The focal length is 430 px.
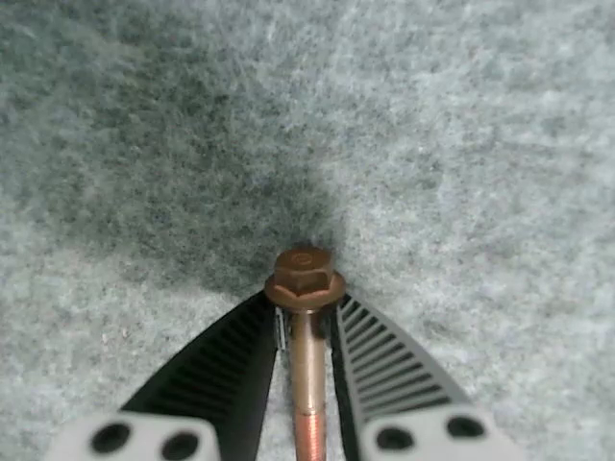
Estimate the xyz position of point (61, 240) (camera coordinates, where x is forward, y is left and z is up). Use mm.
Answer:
(117, 66, -3)

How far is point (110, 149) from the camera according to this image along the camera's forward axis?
0.108 m

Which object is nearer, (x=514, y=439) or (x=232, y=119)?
(x=232, y=119)

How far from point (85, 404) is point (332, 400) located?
0.251ft

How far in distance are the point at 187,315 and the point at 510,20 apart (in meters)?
0.108

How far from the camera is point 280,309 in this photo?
4.44 inches

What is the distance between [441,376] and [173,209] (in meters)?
0.075

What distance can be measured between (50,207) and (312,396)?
0.086m

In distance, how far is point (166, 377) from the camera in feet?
0.287

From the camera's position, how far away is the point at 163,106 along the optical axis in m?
0.103

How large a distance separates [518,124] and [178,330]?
0.104m

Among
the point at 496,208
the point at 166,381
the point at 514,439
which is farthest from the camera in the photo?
the point at 514,439

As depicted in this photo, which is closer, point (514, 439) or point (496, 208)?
point (496, 208)

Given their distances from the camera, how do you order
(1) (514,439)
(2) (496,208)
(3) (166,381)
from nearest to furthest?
(3) (166,381)
(2) (496,208)
(1) (514,439)

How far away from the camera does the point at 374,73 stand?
0.098 metres

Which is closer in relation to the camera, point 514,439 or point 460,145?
point 460,145

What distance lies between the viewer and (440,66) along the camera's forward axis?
0.097m

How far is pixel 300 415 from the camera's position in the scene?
124 millimetres

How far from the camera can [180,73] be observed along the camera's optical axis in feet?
0.329

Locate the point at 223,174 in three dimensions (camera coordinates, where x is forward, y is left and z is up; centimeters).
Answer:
(10.8, 2.1, 1.4)

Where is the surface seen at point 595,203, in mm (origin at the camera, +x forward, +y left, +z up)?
(107, -71, 7)

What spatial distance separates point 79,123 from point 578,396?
155 millimetres

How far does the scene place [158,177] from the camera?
10.9 centimetres
